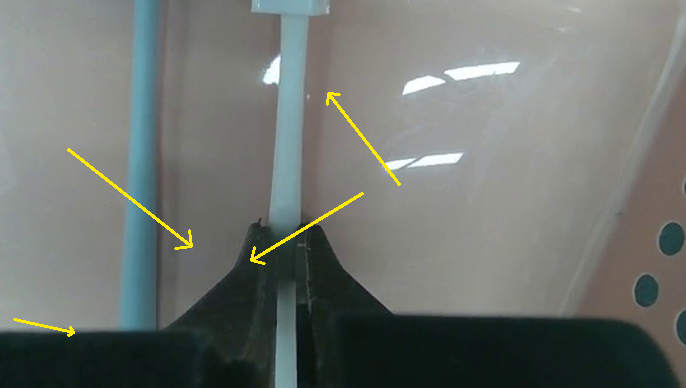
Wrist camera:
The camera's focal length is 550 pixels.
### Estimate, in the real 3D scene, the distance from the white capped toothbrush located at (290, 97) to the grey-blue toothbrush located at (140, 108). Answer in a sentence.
Between the white capped toothbrush located at (290, 97) and the grey-blue toothbrush located at (140, 108), the distance is 4.0 cm.

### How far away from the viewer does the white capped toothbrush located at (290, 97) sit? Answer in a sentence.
The z-distance from the camera to the white capped toothbrush located at (290, 97) is 12.8 cm.

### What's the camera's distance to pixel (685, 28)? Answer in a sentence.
Along the camera's viewing axis, pixel (685, 28) is 14.0 cm out.

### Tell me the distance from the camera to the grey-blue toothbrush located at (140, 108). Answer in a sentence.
Measured from the camera, the grey-blue toothbrush located at (140, 108) is 13.5 cm away.

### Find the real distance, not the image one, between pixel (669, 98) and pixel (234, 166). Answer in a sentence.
distance from pixel (669, 98) to pixel (234, 166) is roughly 11.4 cm

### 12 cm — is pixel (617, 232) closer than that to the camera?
no

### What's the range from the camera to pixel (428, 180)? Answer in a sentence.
The camera is separated from pixel (428, 180) by 15.1 cm.

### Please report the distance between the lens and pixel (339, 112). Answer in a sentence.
The photo places pixel (339, 112) at a depth of 14.2 cm.

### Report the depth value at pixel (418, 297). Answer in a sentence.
The depth at pixel (418, 297) is 16.3 cm.

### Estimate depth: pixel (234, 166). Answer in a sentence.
The distance from the camera to pixel (234, 166) is 14.5 cm.

